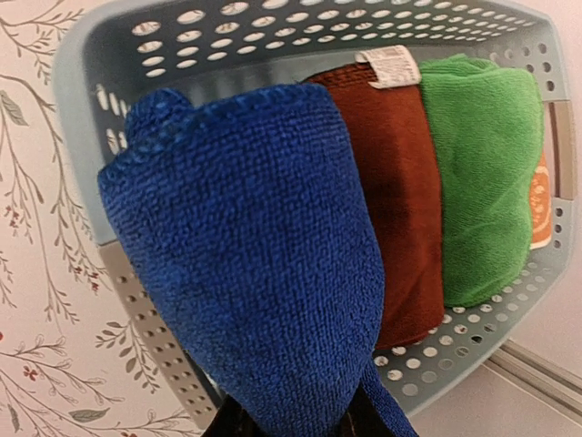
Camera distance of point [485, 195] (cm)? about 14.7 centimetres
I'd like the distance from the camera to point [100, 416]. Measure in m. about 0.160 metres
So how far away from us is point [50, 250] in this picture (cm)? about 13.7 centimetres
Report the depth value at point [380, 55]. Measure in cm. about 11.3 centimetres
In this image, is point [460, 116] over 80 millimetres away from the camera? yes
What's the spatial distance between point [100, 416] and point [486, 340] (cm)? about 27.2 centimetres
